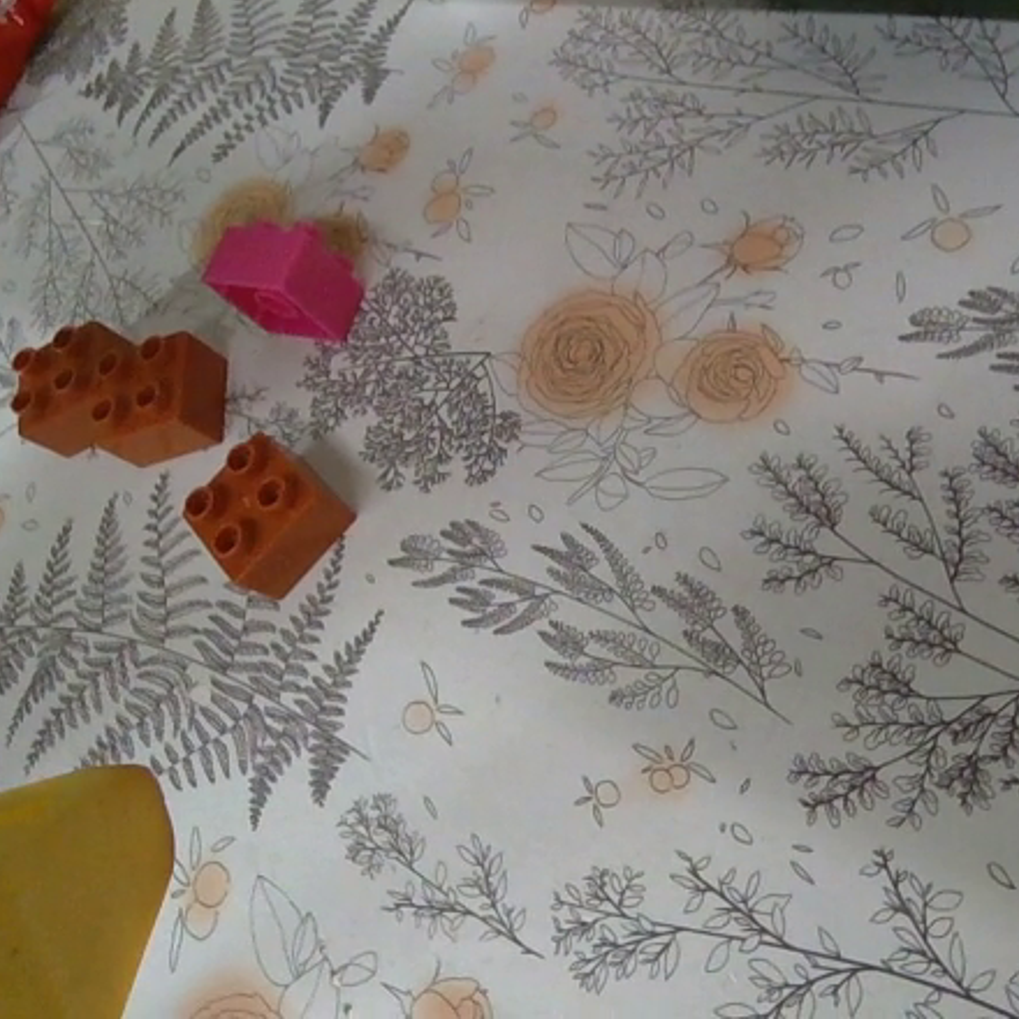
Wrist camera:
- Would the pink brick make it through a 10 centimeters-wide passage?
= Yes.
- Compute the depth of the pink brick in camera coordinates. Report lengths in centimeters.
= 25
